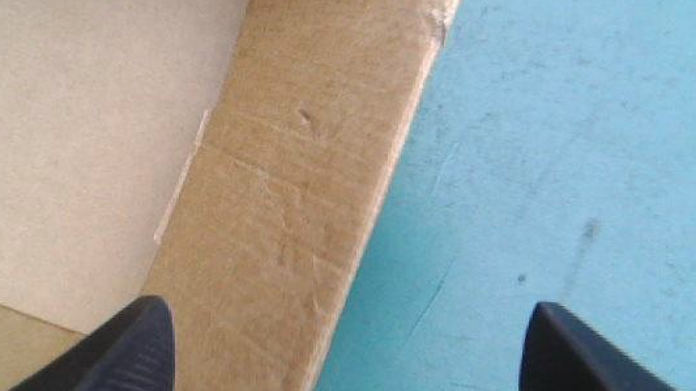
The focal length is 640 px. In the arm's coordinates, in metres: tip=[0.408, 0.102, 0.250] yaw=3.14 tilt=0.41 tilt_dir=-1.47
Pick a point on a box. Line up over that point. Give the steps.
Box: pixel (175, 80)
Where the gripper would land: (352, 304)
Error right in the picture ≈ -0.084 m
Error up in the picture ≈ 0.082 m
Picture right, in the arm's axes = (cos(yaw), sin(yaw)) = (cos(3.14), sin(3.14)) = (-1.000, 0.002)
Picture up, in the arm's axes = (-sin(yaw), cos(yaw)) = (-0.002, -1.000)
Move = error right · picture right + error up · picture up = -0.084 · (-1.000, 0.002) + 0.082 · (-0.002, -1.000) = (0.084, -0.082) m
New position = tip + move = (0.408, 0.102) + (0.084, -0.082) = (0.492, 0.020) m
Distance to move = √(0.084² + (-0.082)²) = 0.117 m
Lined up before moving (within 0.02 m)? 0.117 ≥ 0.02, so no
